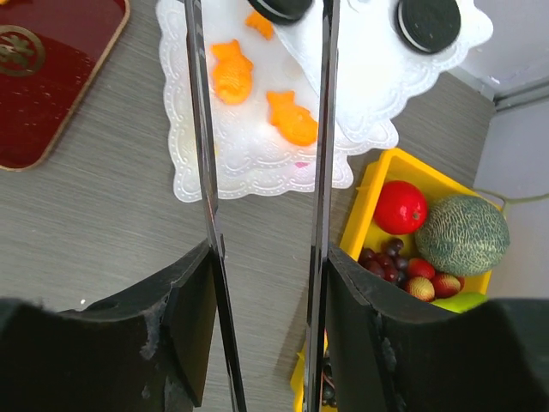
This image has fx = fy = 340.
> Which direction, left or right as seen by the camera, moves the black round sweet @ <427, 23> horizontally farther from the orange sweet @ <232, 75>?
right
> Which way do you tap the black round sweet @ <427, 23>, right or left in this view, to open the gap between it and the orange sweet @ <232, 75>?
right
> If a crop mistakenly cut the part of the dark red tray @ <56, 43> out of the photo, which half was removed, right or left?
left
